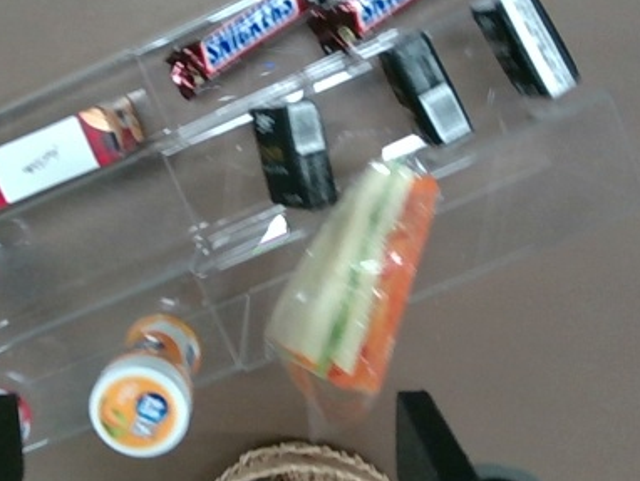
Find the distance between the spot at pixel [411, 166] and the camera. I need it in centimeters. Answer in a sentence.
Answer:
The estimated depth of the spot at pixel [411, 166] from the camera is 42.6 centimeters.
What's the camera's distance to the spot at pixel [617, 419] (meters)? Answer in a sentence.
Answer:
The z-distance from the camera to the spot at pixel [617, 419] is 0.643 meters.
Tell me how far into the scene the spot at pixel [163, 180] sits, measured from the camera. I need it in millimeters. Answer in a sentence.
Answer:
The range from the camera to the spot at pixel [163, 180] is 557 millimeters.
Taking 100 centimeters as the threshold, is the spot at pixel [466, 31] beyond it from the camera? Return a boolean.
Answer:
False
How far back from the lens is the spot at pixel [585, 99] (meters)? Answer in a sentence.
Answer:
Relative to the camera, the spot at pixel [585, 99] sits at a depth of 0.564 meters.
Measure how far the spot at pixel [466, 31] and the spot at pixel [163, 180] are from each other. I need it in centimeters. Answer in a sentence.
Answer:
The segment joining the spot at pixel [466, 31] and the spot at pixel [163, 180] has a length of 28.8 centimeters.
